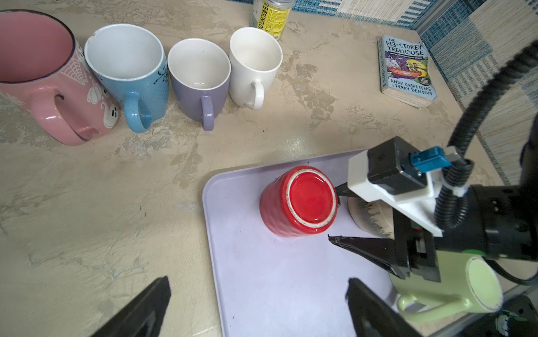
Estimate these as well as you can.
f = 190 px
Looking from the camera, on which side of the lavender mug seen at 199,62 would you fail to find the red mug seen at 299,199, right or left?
Left
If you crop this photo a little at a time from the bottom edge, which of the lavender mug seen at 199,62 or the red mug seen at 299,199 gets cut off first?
The red mug
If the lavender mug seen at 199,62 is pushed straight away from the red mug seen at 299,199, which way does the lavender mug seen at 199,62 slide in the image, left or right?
Left
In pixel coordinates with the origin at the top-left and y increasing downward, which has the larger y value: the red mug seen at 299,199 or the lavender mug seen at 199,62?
The red mug
